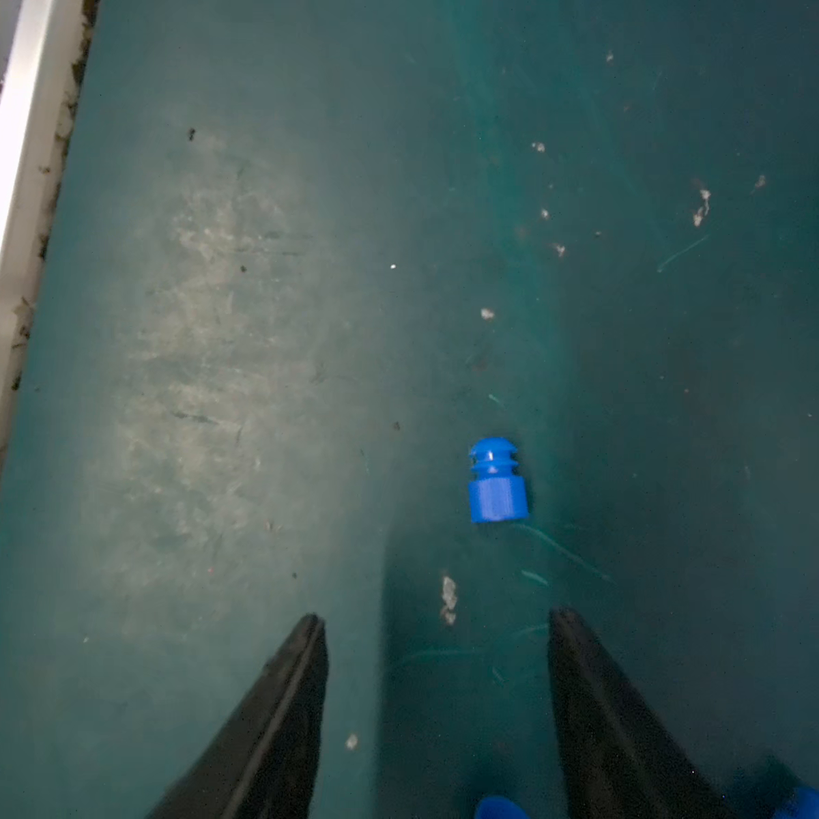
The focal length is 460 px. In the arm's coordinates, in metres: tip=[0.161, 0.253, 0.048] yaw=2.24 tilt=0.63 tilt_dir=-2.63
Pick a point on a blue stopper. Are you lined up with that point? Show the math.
Blue stopper: pixel (497, 490)
Where the gripper would land if lowered vertically: (416, 595)
Gap right in the image ≈ 0.022 m
Gap up in the image ≈ 0.027 m
Image right, in the arm's axes = (cos(yaw), sin(yaw)) = (cos(2.24), sin(2.24)) = (-0.620, 0.784)
Image up, in the arm's axes = (-sin(yaw), cos(yaw)) = (-0.784, -0.620)
Move = gap right * image right + gap up * image up = 0.022 * (-0.620, 0.784) + 0.027 * (-0.784, -0.620) = (-0.035, 0.001) m
Goal = tip + move = (0.161, 0.253) + (-0.035, 0.001) = (0.126, 0.254) m
Length of the move = sqrt((-0.035)^2 + 0.001^2) = 0.035 m
Lined up (within 0.02 m)? 0.035 >= 0.02, so no
